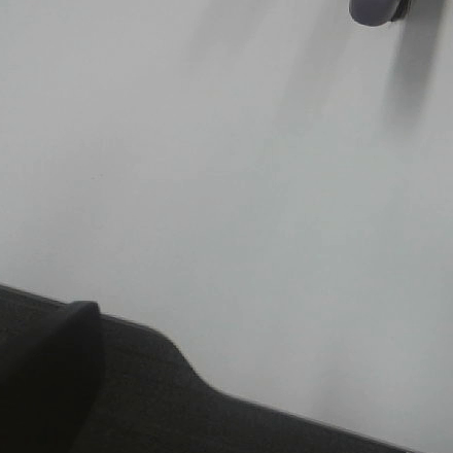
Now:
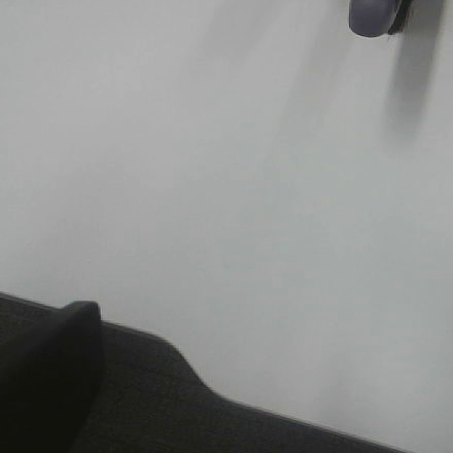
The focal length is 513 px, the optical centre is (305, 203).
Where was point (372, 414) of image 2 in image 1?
[365, 407]
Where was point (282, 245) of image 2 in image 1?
[279, 237]
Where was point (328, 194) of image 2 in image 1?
[326, 186]
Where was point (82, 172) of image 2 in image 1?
[78, 160]
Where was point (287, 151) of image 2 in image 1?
[285, 142]
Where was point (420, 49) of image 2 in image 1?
[421, 39]
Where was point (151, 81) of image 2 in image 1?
[148, 68]
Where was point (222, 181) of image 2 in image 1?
[219, 171]
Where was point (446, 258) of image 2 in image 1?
[443, 253]
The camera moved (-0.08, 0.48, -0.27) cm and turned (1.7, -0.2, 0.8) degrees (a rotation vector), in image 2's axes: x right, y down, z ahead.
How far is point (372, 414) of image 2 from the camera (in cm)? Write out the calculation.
Match in image 1: (365, 407)
Lens distortion: small
With the camera's turn undone = (365, 407) rotated by (-1.7, 0.2, -0.8) degrees = (371, 424)
Disparity in y = 424 - 414 = 10 px
Pixels from centre = 424 - 203 = 221 px
Depth = (focal length * move down - pixels from centre * move ahead) / disparity = (513 * 0.48 - 221 * (-0.27)) / 10 = (246.24 - (-59.67)) / 10 = 305.91 / 10 = 30.6 cm
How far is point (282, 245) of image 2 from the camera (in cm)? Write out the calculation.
Match in image 1: (279, 237)
Lens distortion: small
With the camera's turn undone = (279, 237) rotated by (-1.7, 0.2, -0.8) degrees = (281, 253)
Disparity in y = 253 - 245 = 8 px, too small to triangulate
Depth ~ 35.6 cm
